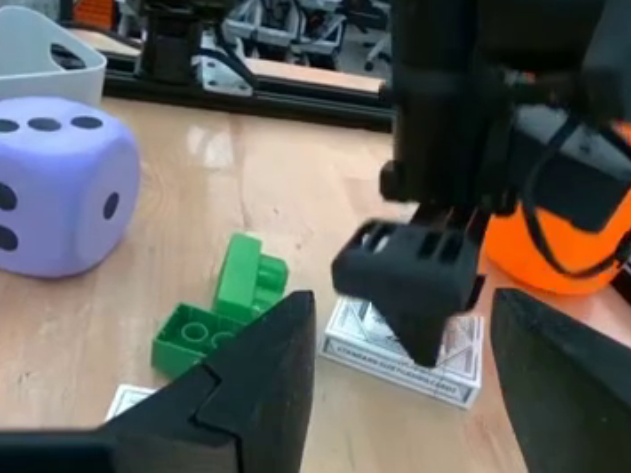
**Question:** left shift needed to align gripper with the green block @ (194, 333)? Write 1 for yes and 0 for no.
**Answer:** 1

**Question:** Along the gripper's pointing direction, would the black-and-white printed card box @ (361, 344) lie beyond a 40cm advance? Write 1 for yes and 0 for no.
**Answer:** 0

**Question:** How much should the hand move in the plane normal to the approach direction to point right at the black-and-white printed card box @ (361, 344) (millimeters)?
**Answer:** left by 2mm, then down by 125mm

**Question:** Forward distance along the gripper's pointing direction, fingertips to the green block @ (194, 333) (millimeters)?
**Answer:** about 159mm

